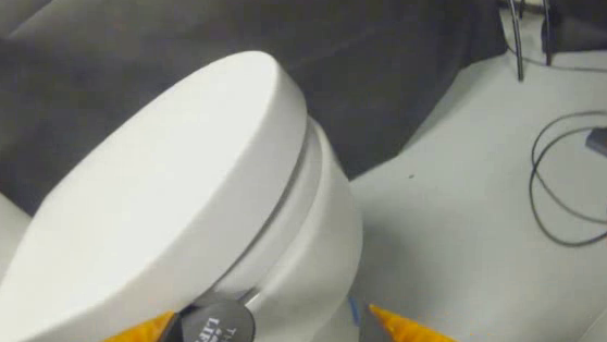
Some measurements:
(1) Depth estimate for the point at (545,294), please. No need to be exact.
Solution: The picture puts the point at (545,294) at a depth of 410 millimetres.
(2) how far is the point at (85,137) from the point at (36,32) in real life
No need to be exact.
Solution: The vector from the point at (36,32) to the point at (85,137) has a length of 273 millimetres.
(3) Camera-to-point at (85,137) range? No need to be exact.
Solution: From where the picture was taken, the point at (85,137) is about 627 millimetres away.
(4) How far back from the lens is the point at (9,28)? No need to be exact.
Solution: From the lens, the point at (9,28) is about 444 millimetres away.
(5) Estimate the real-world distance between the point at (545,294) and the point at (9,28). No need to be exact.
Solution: The point at (545,294) and the point at (9,28) are 1044 millimetres apart.
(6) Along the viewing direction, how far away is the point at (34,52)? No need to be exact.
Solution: The estimated depth of the point at (34,52) from the camera is 492 millimetres.
